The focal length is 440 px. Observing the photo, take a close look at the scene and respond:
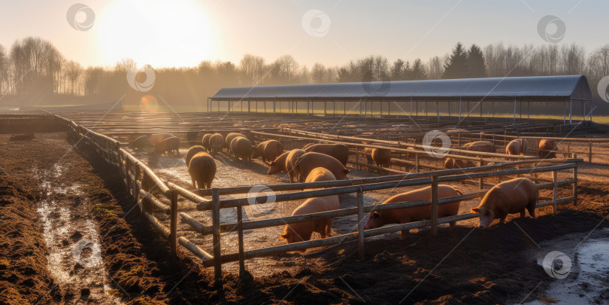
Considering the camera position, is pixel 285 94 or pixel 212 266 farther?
pixel 285 94

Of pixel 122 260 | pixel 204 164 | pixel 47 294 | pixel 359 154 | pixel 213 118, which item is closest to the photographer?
pixel 47 294

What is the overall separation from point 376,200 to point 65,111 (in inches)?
2336

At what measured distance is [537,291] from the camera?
4734 mm

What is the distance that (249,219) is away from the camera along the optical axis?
8.55 meters

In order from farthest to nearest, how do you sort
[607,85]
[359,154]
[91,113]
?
[607,85]
[91,113]
[359,154]

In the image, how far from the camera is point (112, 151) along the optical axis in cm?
1432

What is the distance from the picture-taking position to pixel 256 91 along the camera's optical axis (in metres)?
63.6

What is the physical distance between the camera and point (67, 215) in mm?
8844

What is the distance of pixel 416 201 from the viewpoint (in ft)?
21.4

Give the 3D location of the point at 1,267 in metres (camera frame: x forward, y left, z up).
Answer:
(5.57, 3.84, -1.45)

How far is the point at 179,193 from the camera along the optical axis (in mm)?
5902

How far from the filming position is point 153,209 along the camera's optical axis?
25.5ft

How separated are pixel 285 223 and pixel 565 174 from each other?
12050 millimetres

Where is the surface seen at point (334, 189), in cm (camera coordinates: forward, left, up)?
(579, -40, -48)

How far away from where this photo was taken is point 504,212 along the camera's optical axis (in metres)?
7.25

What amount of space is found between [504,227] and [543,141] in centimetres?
1398

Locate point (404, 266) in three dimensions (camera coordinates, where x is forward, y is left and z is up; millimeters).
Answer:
(5242, -1195, -1351)

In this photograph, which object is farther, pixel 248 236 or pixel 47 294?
pixel 248 236

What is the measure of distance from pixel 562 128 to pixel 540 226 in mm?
27128

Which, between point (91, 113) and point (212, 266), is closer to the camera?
point (212, 266)

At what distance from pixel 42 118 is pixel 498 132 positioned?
115 feet

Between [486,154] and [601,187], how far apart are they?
2.91 m
